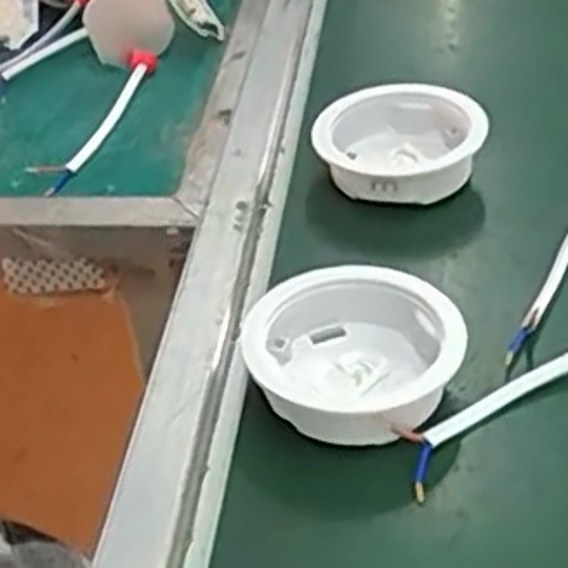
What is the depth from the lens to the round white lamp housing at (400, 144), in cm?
45.8
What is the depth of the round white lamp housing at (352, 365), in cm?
35.6
